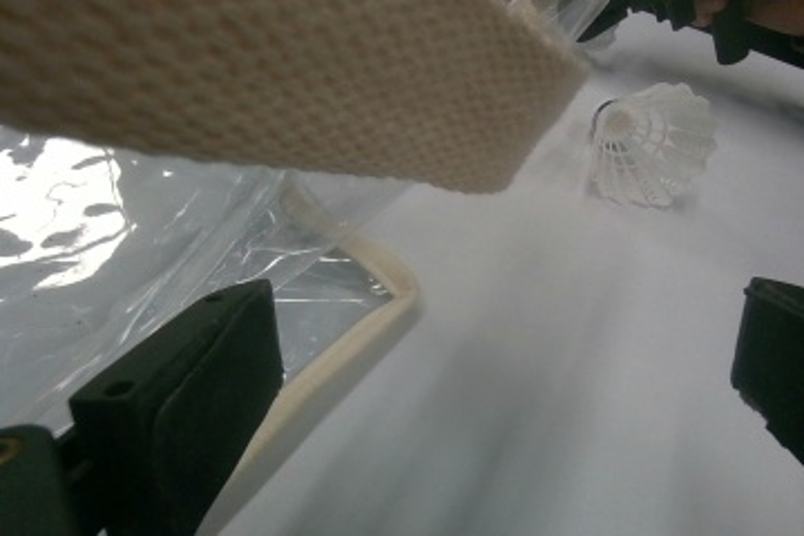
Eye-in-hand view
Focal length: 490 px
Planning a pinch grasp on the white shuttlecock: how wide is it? About 7.1 centimetres
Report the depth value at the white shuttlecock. About 27.0 centimetres
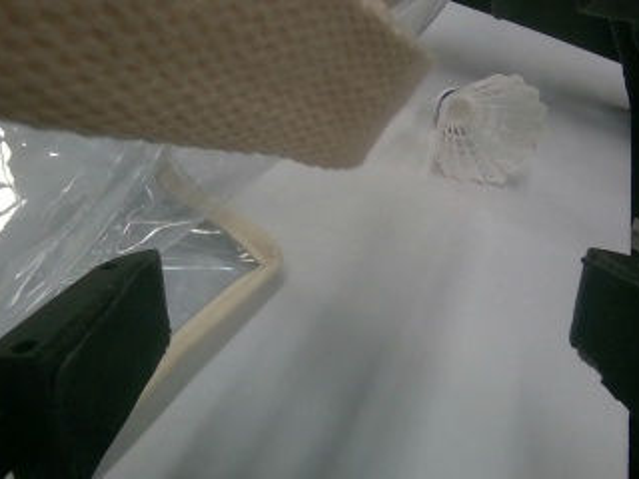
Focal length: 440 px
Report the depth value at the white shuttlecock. About 27.3 centimetres
